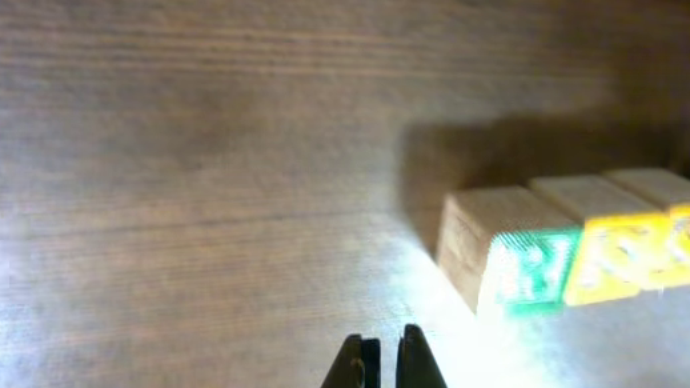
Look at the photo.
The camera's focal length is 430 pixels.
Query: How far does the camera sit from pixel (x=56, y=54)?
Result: Roughly 10.2cm
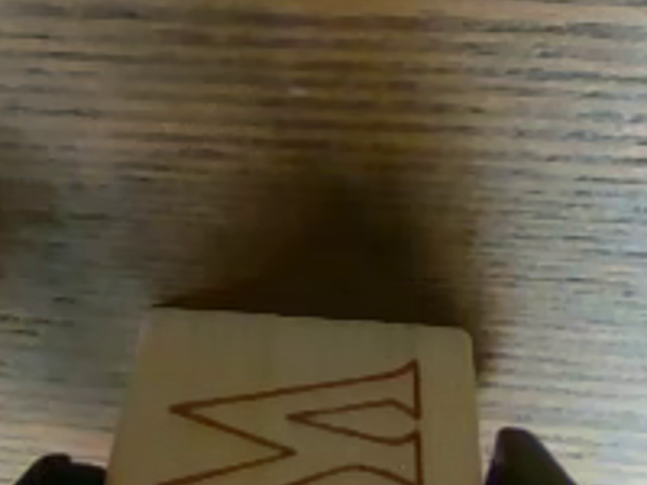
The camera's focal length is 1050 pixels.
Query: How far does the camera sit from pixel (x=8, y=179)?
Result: Roughly 8.8cm
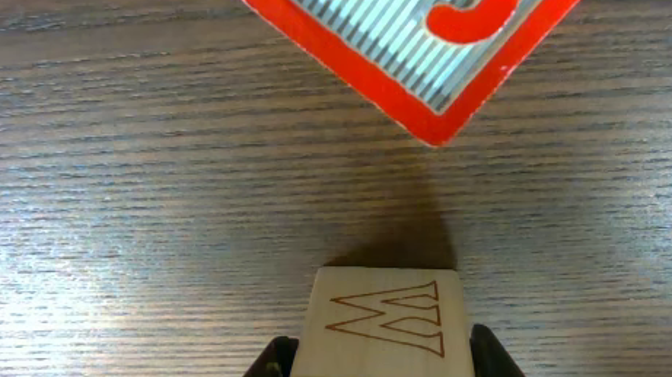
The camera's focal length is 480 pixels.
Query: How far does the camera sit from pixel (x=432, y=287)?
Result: Roughly 9.2cm
